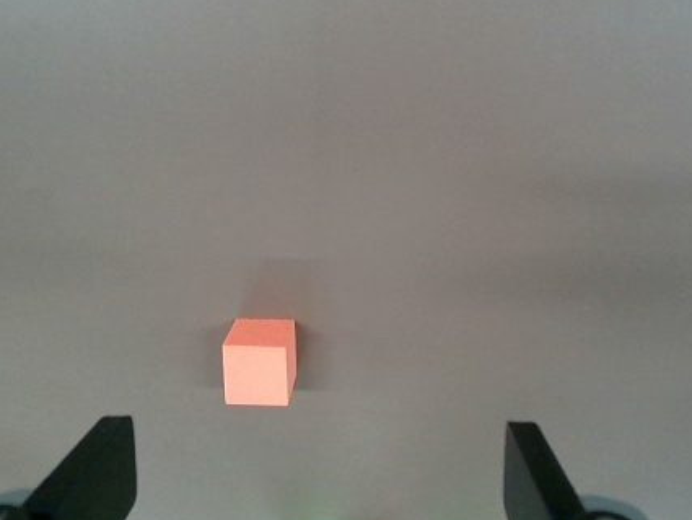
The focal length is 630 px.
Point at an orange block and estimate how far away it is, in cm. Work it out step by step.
Pixel: (259, 351)
Opposite edges: (259, 320), (259, 405)
Size in the image = 405 - 320 = 85 px
Real size ≈ 8.1 cm
Distance = focal length × real size / size in the image = 630 × 8.1 / 85 = 60.0 cm
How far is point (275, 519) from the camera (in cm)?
71.0
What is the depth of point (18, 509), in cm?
11.1
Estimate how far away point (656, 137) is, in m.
0.579
